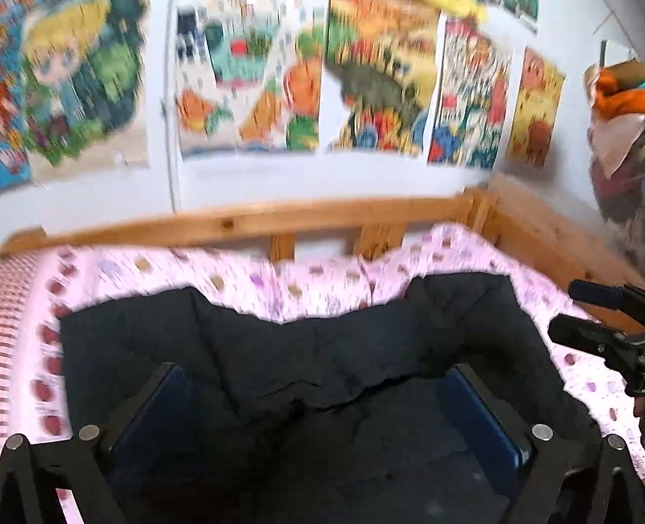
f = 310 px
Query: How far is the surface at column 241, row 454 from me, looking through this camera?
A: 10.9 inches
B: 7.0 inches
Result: B
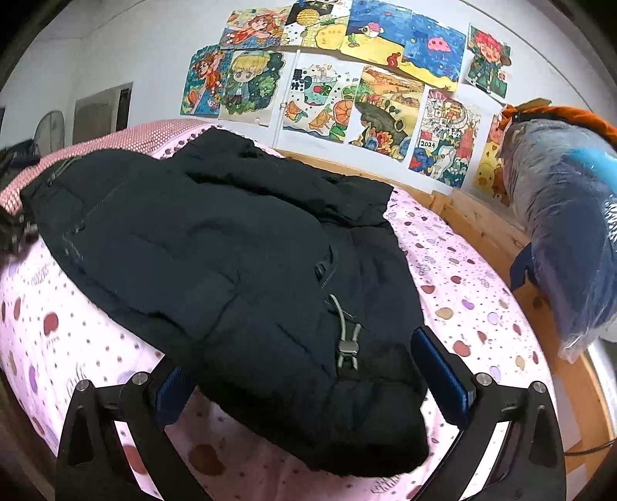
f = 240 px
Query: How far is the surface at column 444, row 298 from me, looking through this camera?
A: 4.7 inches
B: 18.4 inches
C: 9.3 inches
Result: C
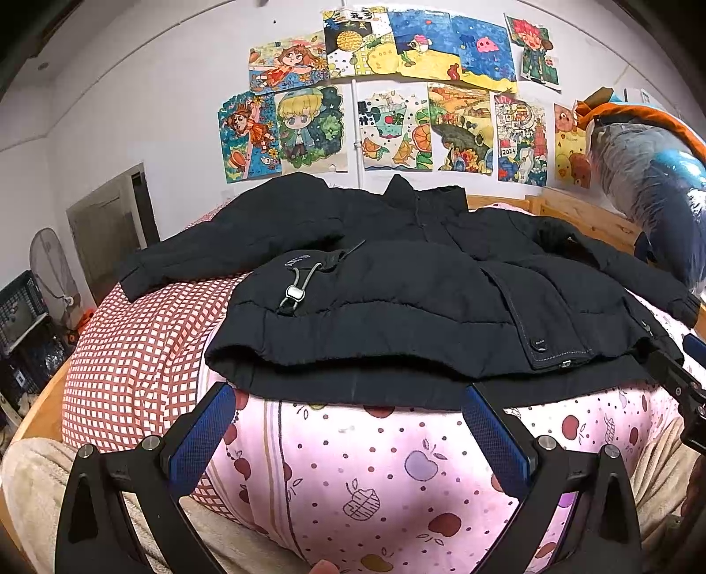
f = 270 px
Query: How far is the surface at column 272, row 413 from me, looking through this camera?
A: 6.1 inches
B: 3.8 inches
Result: A
